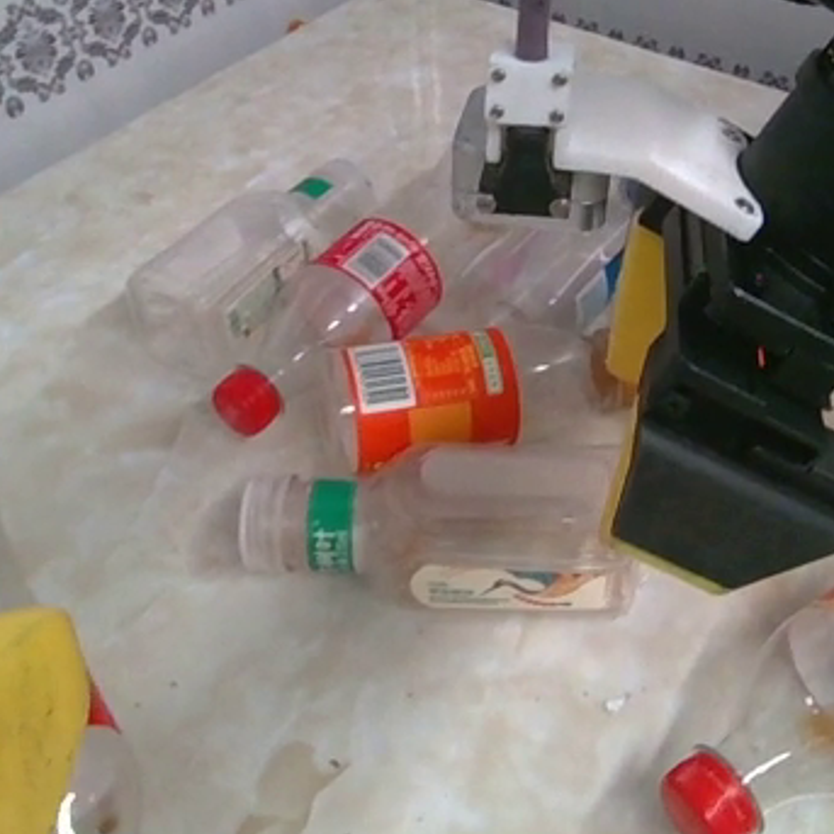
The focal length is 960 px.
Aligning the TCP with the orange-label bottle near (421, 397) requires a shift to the left.
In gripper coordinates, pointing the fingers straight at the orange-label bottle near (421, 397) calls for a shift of 2.3 cm left and 14.7 cm down.
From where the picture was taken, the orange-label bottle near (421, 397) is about 42.3 cm away.
